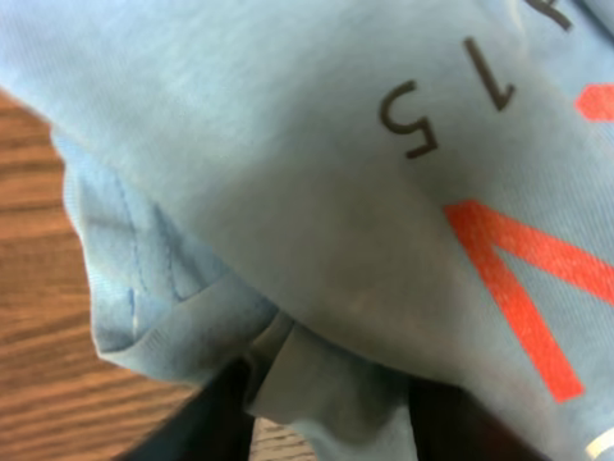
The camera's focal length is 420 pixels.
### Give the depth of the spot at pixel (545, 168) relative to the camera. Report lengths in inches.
Maybe 2.9 in.

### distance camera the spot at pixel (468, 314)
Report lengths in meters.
Around 0.080 m.

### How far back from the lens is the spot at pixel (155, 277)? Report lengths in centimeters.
Close to 9.4 cm.

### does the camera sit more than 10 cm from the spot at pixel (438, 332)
No

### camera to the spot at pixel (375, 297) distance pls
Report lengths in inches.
Looks like 3.2 in.

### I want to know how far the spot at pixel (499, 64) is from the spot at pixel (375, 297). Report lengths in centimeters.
Looks like 4.9 cm.

